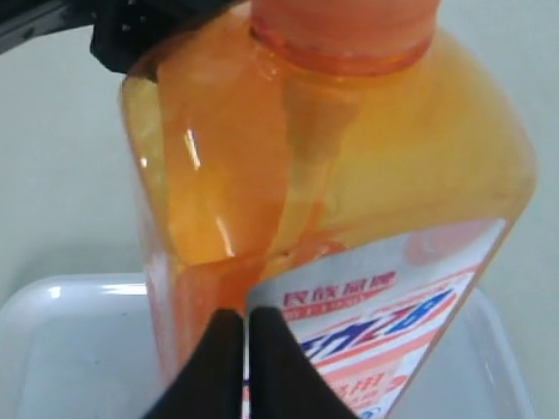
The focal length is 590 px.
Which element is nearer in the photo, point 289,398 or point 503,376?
point 289,398

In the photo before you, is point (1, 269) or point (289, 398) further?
point (1, 269)

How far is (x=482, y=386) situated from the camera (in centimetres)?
31.2

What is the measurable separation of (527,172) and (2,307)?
1.081 feet

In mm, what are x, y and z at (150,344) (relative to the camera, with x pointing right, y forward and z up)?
(-67, 305, -70)

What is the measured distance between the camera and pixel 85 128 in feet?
1.290

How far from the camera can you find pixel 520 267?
361 millimetres

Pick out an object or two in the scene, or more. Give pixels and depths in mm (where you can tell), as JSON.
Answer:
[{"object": "bottle", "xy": [348, 193]}, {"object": "tray", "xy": [49, 406], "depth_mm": 279}]

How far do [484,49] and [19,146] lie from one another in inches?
14.62

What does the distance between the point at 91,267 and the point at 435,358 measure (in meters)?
0.192

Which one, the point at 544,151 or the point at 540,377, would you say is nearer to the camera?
the point at 540,377

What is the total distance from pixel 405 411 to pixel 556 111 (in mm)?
275

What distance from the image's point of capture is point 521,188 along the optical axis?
15.32 inches

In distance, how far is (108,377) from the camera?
0.290m

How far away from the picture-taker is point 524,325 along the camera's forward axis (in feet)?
1.106

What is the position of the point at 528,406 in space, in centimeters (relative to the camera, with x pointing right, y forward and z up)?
(12.2, 30.3, -9.7)

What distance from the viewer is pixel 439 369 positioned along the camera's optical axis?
31.5cm

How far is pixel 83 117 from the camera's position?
0.399 metres
